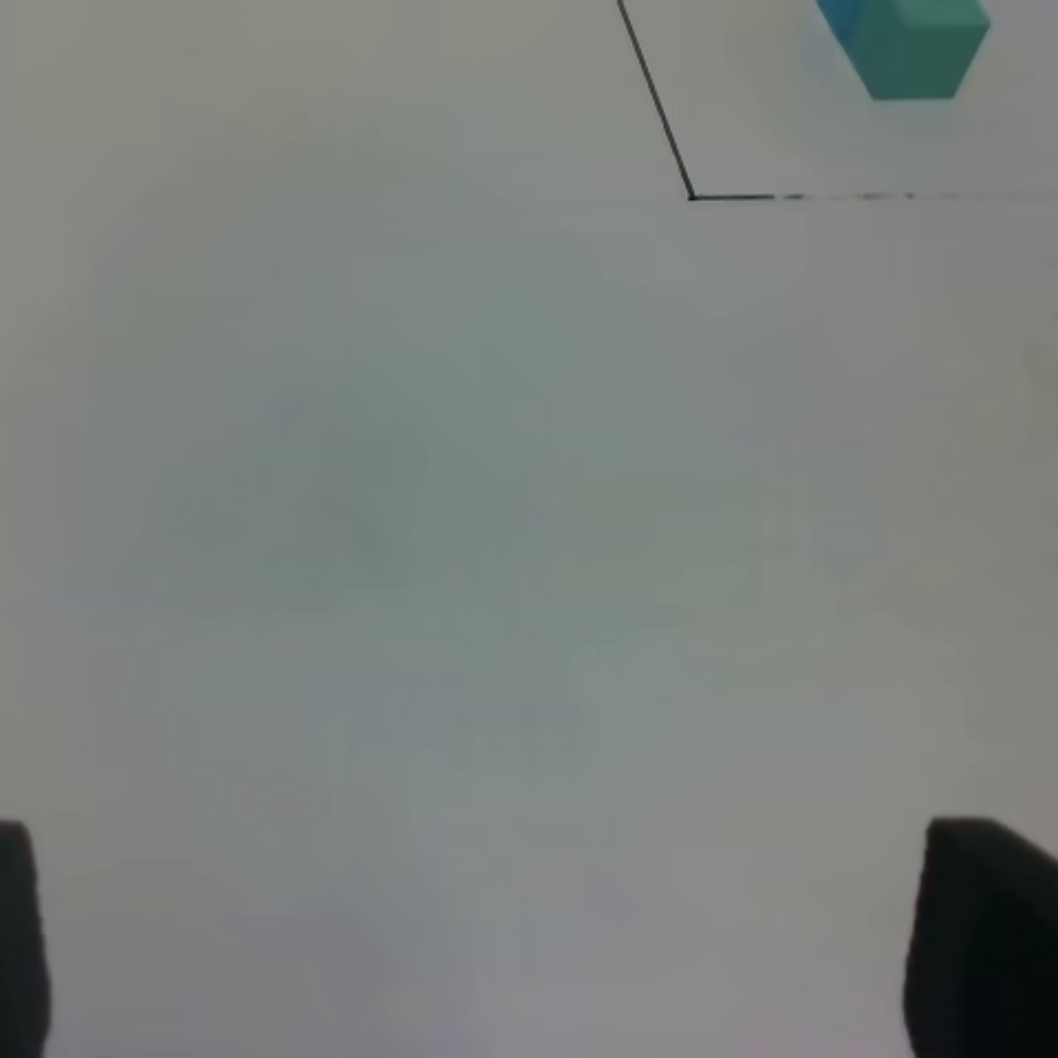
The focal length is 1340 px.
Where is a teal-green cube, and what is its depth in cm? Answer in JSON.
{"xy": [911, 49], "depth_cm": 58.6}
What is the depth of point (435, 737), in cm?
37.8
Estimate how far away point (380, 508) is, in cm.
42.5
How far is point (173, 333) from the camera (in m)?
0.463
